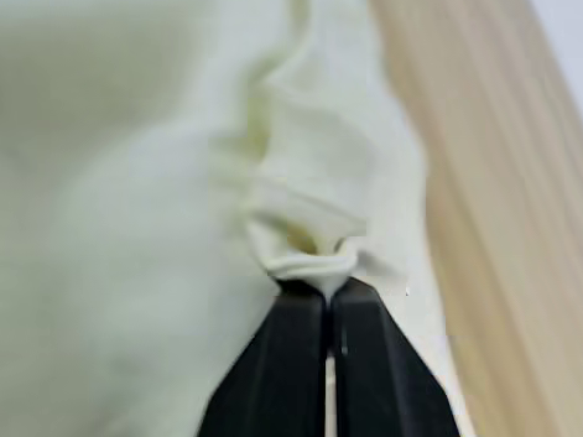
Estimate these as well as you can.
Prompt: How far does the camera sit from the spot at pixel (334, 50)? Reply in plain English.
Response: It's about 155 mm away.

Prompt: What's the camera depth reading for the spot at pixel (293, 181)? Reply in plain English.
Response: Its depth is about 99 mm.

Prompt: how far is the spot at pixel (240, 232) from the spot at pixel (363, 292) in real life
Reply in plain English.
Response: It comes to 32 mm.

